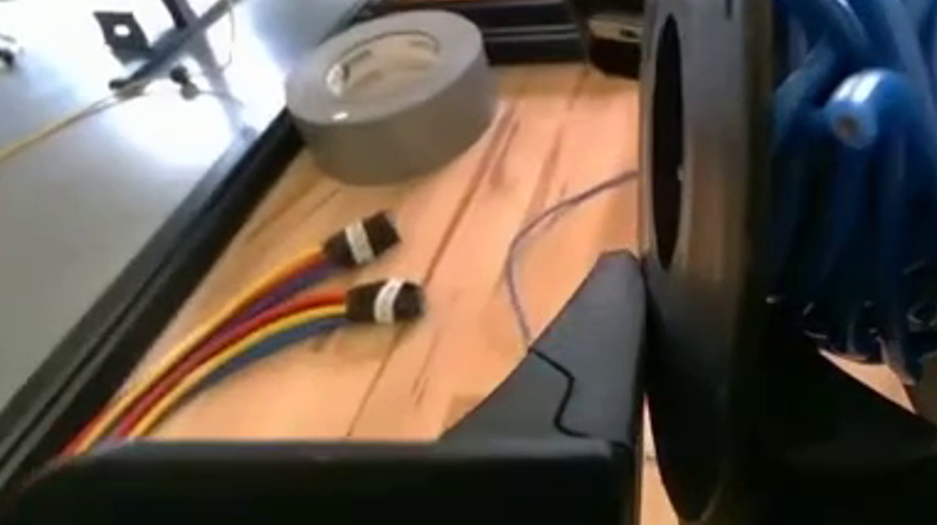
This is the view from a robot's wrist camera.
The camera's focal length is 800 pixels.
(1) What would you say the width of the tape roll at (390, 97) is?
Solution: about 5.0 inches
